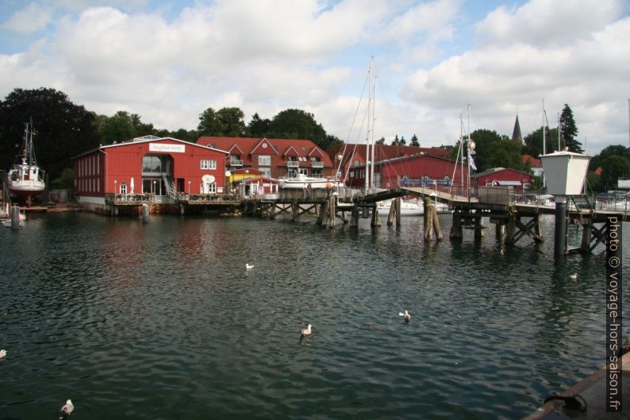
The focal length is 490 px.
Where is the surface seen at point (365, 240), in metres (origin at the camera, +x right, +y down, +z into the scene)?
(3.98, 2.45, 38.53)

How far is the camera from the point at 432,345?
13.9 metres

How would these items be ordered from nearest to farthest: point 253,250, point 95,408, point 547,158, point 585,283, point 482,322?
point 95,408, point 482,322, point 585,283, point 547,158, point 253,250

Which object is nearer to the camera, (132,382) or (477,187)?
(132,382)

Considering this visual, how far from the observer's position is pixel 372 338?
1446cm

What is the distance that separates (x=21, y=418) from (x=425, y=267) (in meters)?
20.2

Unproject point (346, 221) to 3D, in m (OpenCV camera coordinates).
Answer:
(3.67, 1.30, 57.03)

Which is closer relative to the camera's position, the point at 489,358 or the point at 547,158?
the point at 489,358

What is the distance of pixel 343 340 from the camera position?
563 inches

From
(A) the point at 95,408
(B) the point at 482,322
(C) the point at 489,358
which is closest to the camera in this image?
(A) the point at 95,408

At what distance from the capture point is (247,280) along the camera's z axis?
22406 mm

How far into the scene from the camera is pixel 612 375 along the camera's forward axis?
9.15 metres

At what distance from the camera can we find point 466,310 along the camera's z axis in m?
17.5

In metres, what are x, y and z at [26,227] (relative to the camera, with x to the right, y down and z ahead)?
(-26.70, 1.62, 45.12)

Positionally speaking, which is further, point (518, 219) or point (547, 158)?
point (518, 219)

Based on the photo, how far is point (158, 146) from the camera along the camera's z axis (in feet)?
218

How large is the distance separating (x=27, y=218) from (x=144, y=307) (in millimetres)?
45805

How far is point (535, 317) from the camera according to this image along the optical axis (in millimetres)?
16719

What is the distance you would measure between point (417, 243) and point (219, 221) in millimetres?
25275

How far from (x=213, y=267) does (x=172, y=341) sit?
11.6 meters

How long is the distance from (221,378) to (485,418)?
599 centimetres

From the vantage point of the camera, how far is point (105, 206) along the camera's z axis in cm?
6203

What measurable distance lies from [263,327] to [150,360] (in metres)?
3.78
